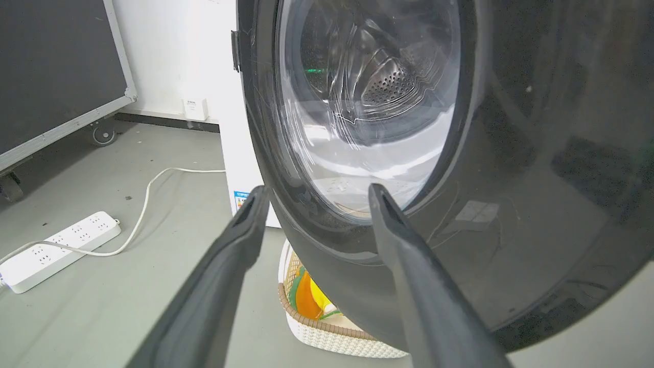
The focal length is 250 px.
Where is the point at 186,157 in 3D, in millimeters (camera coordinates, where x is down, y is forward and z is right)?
(-80, 991, -547)

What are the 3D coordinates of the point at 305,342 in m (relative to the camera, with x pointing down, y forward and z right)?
(0.312, 0.468, -0.034)

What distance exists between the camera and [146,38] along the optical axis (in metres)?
0.954

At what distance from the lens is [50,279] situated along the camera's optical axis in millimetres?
548

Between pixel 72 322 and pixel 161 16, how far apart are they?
0.998 metres

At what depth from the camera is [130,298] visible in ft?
1.747

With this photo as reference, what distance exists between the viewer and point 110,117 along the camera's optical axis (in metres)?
1.013

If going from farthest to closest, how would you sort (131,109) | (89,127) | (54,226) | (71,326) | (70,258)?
(131,109) > (89,127) > (54,226) > (70,258) > (71,326)

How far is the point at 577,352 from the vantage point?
0.510m

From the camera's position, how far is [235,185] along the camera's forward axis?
0.613 meters

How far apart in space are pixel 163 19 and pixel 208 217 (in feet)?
2.543

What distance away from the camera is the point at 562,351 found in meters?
0.510

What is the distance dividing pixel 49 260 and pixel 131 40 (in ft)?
2.821

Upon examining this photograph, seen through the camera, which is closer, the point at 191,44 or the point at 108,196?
the point at 108,196

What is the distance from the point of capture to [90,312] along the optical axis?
1.642ft

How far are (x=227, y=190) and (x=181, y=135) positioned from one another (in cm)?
50.6

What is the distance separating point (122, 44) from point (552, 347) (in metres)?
1.627

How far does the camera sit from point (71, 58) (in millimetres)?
759

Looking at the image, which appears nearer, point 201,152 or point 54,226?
point 54,226

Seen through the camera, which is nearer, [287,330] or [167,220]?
[287,330]

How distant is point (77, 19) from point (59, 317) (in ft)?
2.869

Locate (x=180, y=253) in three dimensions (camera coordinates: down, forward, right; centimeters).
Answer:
(19.5, 63.7, -36.7)

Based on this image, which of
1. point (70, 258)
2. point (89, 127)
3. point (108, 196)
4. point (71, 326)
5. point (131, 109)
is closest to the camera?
point (71, 326)
